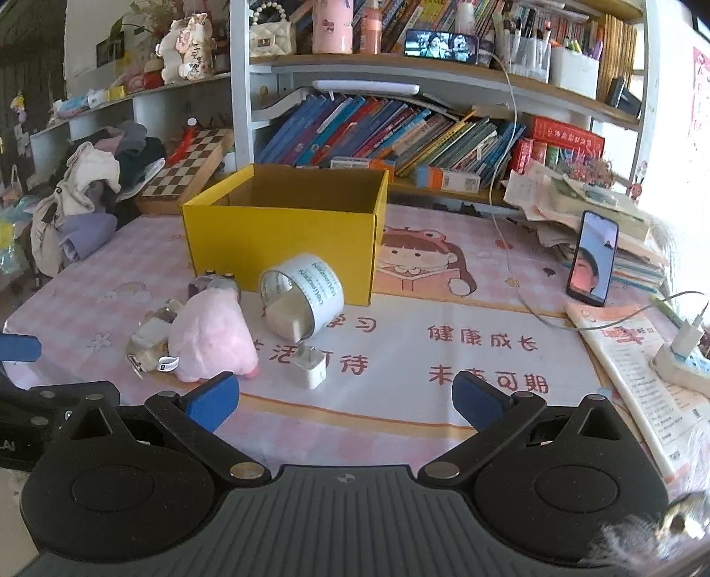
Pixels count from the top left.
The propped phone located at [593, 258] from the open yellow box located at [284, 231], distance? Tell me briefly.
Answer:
roughly 478 millimetres
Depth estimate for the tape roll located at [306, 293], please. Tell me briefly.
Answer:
Roughly 305 millimetres from the viewpoint.
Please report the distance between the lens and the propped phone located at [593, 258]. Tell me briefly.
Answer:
Somewhere near 427 millimetres.
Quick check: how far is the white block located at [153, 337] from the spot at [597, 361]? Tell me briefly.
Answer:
Best guess: 519 millimetres.
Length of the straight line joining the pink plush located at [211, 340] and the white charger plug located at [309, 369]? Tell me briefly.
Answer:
roughly 88 millimetres
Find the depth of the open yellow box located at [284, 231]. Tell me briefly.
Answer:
Estimated at 362 millimetres.
